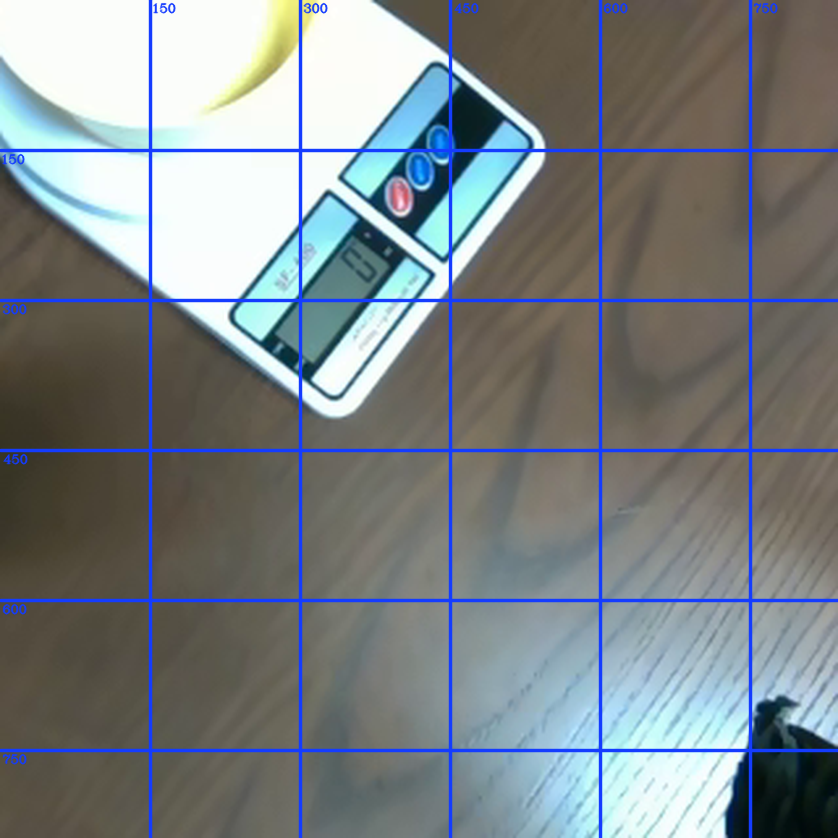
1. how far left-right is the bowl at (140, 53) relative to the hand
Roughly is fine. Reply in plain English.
The left/right displacement of the bowl at (140, 53) relative to the tool tip is 76 mm to the left.
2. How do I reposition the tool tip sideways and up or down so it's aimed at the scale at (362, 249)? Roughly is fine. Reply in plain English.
To center the scale at (362, 249) on the tool axis, the gripper moves 7 mm to the right and 1 mm up.
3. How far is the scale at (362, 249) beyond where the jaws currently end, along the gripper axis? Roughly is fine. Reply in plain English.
Measured along the approach axis, the fingertips are short of the scale at (362, 249) by 279 mm.
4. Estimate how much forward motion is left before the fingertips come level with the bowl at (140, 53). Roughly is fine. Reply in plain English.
The gripper's remaining advance to be level with the bowl at (140, 53) is 280 mm.
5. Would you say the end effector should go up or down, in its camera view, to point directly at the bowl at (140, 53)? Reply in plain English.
Judging by the wrist camera, the tool tip reaches alignment with the bowl at (140, 53) by moving up.
